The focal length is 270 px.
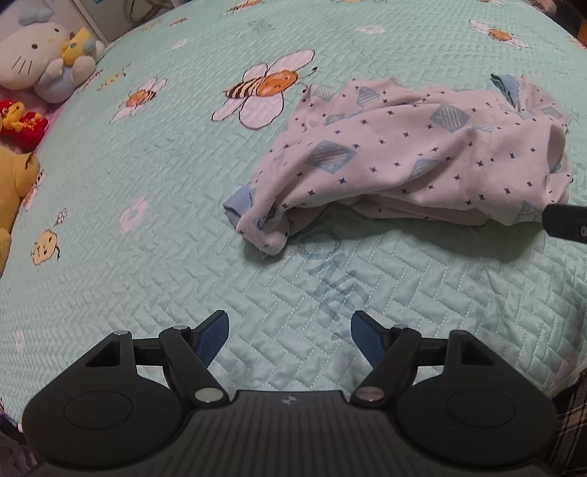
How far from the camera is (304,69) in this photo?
338mm

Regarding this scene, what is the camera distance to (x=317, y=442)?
4.7cm

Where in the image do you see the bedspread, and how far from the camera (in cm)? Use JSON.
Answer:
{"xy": [147, 154], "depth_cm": 34.7}

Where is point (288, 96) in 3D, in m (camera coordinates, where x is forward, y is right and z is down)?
(0.318, -0.001, -0.200)

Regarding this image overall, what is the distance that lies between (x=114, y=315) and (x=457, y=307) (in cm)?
33.2

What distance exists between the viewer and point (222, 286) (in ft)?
0.774

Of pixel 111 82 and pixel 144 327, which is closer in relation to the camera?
pixel 144 327

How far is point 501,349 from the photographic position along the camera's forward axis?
15.2cm

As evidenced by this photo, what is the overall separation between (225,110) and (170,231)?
0.190 metres

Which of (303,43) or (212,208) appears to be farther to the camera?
(303,43)

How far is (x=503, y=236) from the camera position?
185mm

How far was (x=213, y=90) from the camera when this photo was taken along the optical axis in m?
0.372

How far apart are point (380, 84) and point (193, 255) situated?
0.868 ft

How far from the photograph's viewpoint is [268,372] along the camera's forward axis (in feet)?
0.642

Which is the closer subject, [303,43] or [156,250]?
[156,250]

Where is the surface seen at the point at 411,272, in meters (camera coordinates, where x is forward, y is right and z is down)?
(0.198, 0.096, 0.018)

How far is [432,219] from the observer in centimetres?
20.5

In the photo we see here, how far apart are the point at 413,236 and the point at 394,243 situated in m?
0.018
